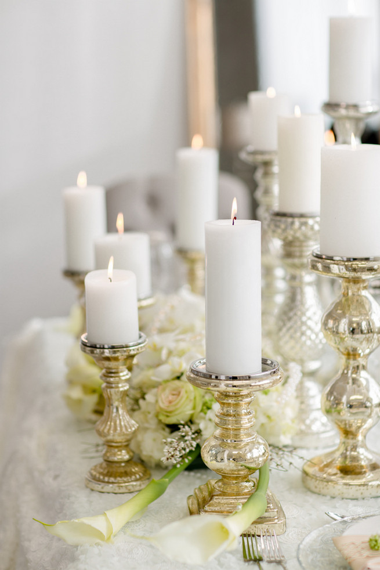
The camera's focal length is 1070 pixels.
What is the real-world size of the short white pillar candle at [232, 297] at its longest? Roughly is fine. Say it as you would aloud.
nineteen centimetres
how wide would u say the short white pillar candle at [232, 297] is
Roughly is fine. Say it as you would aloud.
seven centimetres
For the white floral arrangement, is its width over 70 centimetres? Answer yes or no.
no
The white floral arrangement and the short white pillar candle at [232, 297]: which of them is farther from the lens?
the white floral arrangement
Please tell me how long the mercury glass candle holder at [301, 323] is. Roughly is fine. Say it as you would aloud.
thirty-six centimetres
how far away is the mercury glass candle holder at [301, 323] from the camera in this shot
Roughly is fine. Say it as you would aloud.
one hundred sixty-eight centimetres
